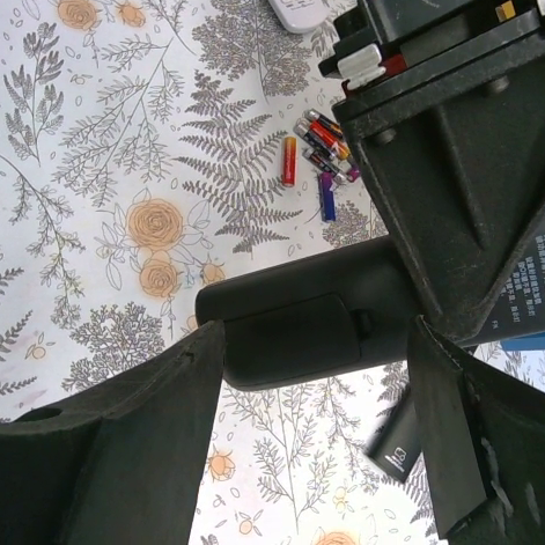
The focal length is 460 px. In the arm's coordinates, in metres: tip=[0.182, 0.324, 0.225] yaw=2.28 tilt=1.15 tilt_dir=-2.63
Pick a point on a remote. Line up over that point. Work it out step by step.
Remote: at (300, 9)
Spot straight below the gripper: (305, 333)
Gap right in the picture: about 0.058 m
Gap up in the picture: about 0.304 m
Picture right, in the arm's axes = (cos(yaw), sin(yaw)) = (cos(2.28), sin(2.28)) = (-0.651, 0.759)
Picture up, in the arm's axes = (-sin(yaw), cos(yaw)) = (-0.759, -0.651)
Move = gap right * picture right + gap up * picture up = 0.058 * (-0.651, 0.759) + 0.304 * (-0.759, -0.651) = (-0.268, -0.154) m
New position = tip + move = (0.182, 0.324) + (-0.268, -0.154) = (-0.086, 0.170) m
Distance to move = sqrt((-0.268)^2 + (-0.154)^2) = 0.309 m
Lined up already (within 0.02 m)? 0.309 >= 0.02, so no
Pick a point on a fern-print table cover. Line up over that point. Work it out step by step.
Fern-print table cover: at (138, 111)
Spot straight below the gripper: (305, 333)
Gap right in the picture: about -0.065 m
Gap up in the picture: about 0.186 m
Picture right, in the arm's axes = (cos(yaw), sin(yaw)) = (cos(2.28), sin(2.28)) = (-0.651, 0.759)
Picture up, in the arm's axes = (-sin(yaw), cos(yaw)) = (-0.759, -0.651)
Move = gap right * picture right + gap up * picture up = -0.065 * (-0.651, 0.759) + 0.186 * (-0.759, -0.651) = (-0.099, -0.170) m
New position = tip + move = (0.182, 0.324) + (-0.099, -0.170) = (0.083, 0.154) m
Distance to move = sqrt((-0.099)^2 + (-0.170)^2) = 0.197 m
Lined up already (within 0.02 m)? 0.197 >= 0.02, so no
